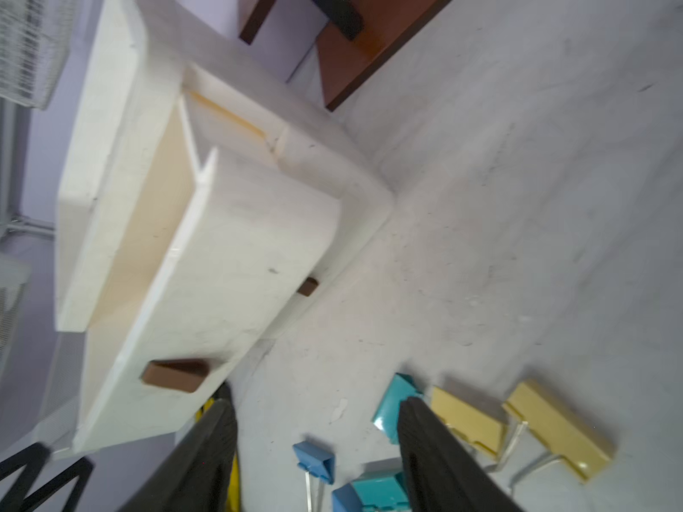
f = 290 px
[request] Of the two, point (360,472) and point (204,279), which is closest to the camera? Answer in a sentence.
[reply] That would be point (204,279).
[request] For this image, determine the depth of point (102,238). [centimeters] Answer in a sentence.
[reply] Its depth is about 20 cm.
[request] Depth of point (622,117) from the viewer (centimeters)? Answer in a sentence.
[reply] It's 21 cm away.
